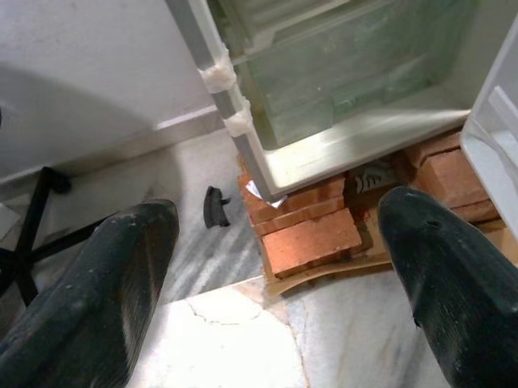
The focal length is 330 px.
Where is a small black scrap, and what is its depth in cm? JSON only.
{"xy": [214, 216], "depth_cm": 89.9}
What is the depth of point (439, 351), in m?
0.073
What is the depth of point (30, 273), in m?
0.857
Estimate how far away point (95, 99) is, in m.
0.860
